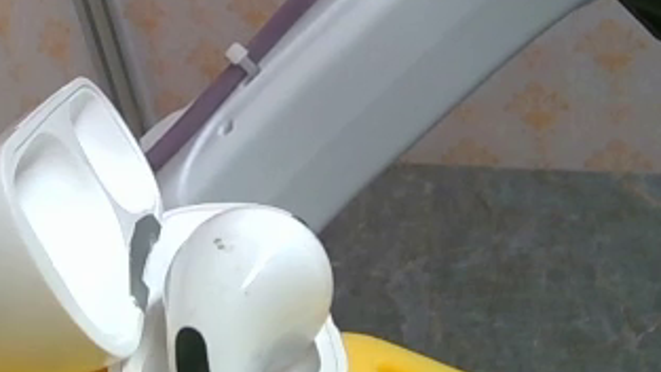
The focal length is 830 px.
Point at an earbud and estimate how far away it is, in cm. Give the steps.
Pixel: (252, 275)
Edges: (165, 304), (330, 304)
Size in pixels = 330 - 165 = 165 px
True size ≈ 1.5 cm
Depth = focal length * true size / size in pixels = 830 * 1.5 / 165 = 7.5 cm
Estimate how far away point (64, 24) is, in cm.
96.3
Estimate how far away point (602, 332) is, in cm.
56.7
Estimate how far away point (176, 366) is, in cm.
7.0
